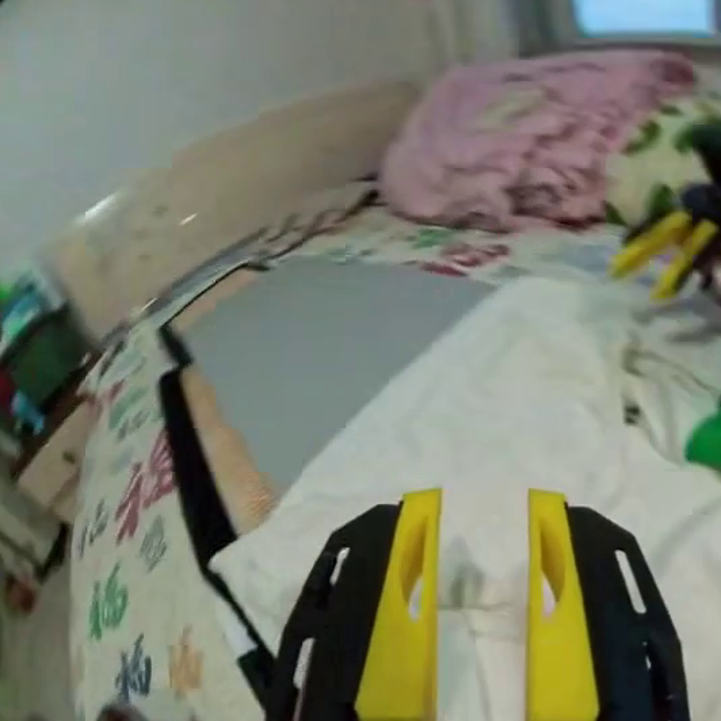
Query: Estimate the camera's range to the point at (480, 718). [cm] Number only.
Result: 20.4
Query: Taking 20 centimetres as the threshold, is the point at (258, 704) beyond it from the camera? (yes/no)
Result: yes
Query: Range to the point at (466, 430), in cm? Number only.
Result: 49.7
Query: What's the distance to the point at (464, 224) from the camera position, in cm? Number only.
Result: 143.1
